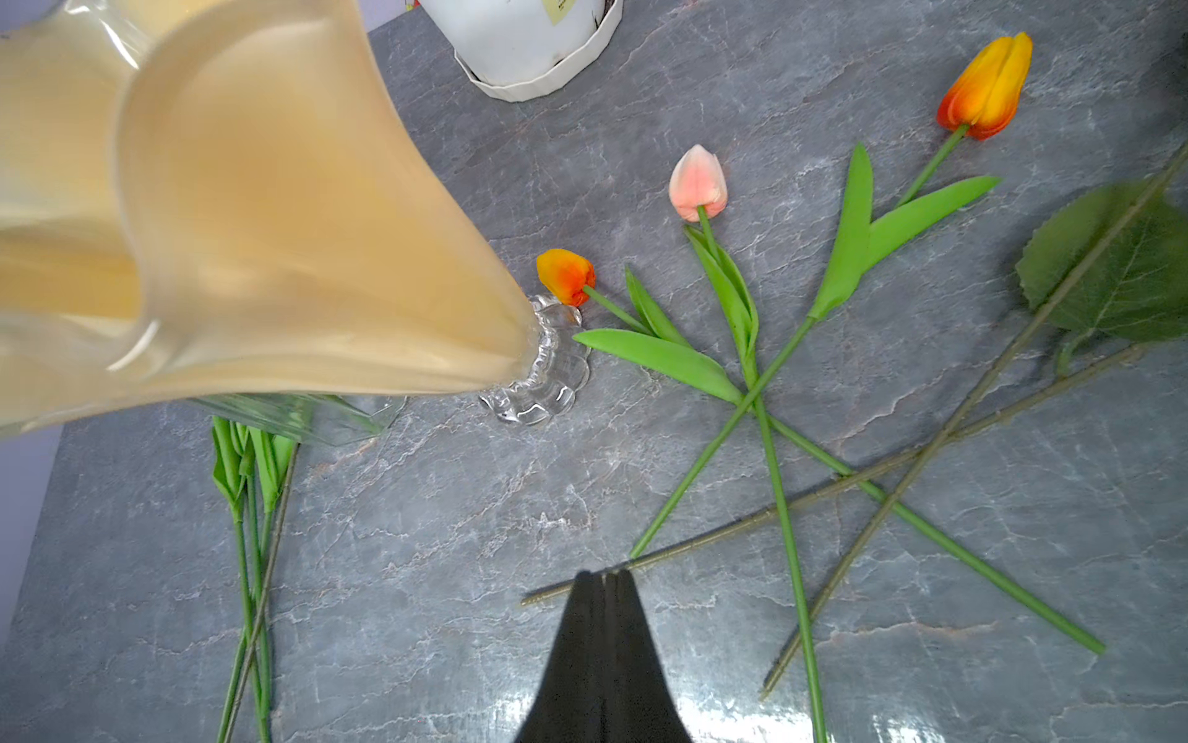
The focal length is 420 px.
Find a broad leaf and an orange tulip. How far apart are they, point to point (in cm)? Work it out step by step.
Broad leaf: at (674, 360), depth ≈ 24.9 cm
Orange tulip: at (979, 104), depth ≈ 21.7 cm
Gap in the image plane ≈ 19.8 cm
Depth gap = 24.9 - 21.7 = 3.2 cm
Distance = sqrt(gap in the image plane^2 + depth gap^2) = sqrt(19.8^2 + 3.2^2) = 20.1 cm
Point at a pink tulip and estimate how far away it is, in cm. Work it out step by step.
Position in the image: (699, 179)
Edges: (670, 198), (723, 171)
Size in pixels = sqrt((723 - 670)^2 + (198 - 171)^2) = 59 px
Physical size ≈ 3.5 cm
Distance from the camera = focal length * physical size / size in pixels = 420 * 3.5 / 59 = 24.9 cm
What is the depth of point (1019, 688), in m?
0.18
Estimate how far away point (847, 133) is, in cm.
26.6
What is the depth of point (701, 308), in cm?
27.1
